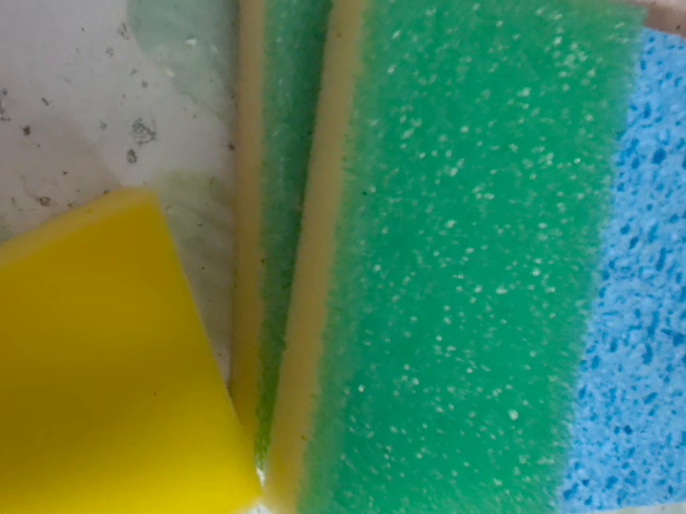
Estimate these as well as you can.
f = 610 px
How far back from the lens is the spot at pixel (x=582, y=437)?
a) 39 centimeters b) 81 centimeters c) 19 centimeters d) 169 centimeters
c) 19 centimeters
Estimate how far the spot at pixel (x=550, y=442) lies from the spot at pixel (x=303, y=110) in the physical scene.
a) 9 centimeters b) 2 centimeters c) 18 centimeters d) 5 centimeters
a) 9 centimeters
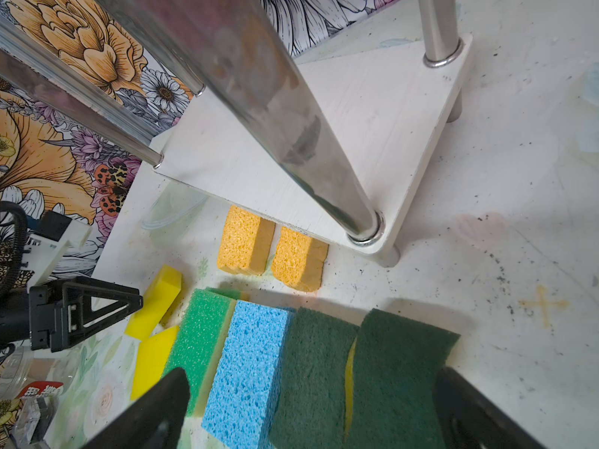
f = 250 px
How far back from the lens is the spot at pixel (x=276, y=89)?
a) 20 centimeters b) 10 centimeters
b) 10 centimeters
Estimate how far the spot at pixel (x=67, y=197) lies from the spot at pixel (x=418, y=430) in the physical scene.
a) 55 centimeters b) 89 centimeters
b) 89 centimeters
